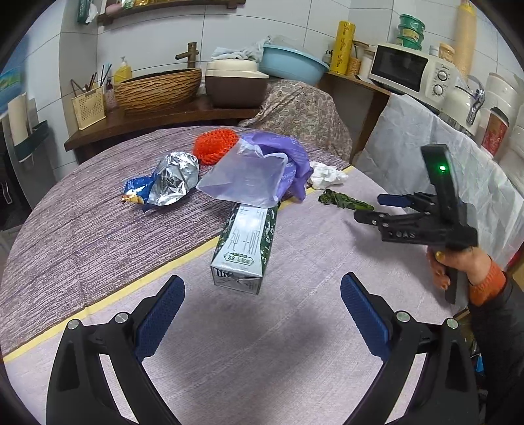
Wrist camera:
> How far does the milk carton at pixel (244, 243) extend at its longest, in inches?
About 3.3 inches.
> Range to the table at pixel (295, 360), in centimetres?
About 14.7 centimetres.
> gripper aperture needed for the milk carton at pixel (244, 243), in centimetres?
About 4.8 centimetres.
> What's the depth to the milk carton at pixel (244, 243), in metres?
About 0.174 metres.
